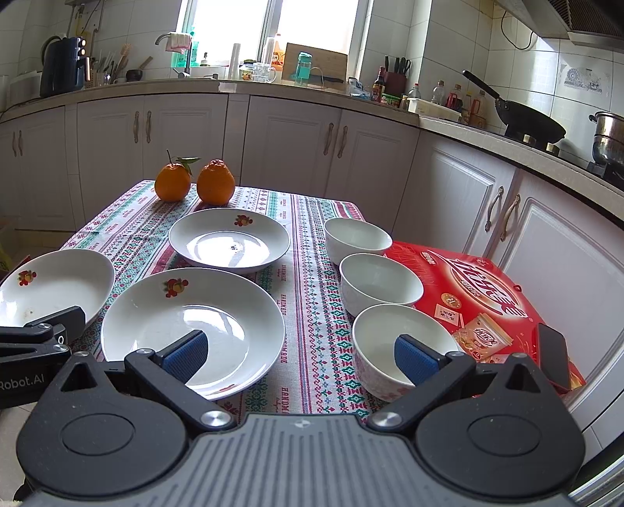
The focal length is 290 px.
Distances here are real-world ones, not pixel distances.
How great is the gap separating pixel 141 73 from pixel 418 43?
5.122ft

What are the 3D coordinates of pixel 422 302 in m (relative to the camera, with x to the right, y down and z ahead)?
(0.189, 0.055, 0.429)

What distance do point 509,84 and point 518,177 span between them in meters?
0.958

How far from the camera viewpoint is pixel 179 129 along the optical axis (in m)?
1.037

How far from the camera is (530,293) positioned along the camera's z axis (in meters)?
0.571

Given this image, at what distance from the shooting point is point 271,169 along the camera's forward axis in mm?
1188

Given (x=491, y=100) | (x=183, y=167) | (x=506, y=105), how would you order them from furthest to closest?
(x=491, y=100), (x=506, y=105), (x=183, y=167)

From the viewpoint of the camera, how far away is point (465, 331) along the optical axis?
0.385 meters

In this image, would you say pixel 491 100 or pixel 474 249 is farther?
pixel 491 100

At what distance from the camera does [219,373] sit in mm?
245

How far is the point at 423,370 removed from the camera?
10.0cm

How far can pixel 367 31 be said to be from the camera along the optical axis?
1.239m

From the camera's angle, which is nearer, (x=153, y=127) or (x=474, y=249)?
(x=474, y=249)

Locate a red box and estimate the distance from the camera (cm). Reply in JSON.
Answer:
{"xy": [483, 296], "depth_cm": 47.1}

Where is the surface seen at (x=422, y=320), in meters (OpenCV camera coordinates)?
(0.129, 0.057, 0.291)

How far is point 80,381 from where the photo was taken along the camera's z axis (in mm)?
62

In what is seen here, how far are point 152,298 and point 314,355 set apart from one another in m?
0.189

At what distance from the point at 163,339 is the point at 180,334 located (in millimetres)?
20

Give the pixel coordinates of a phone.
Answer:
[553,355]
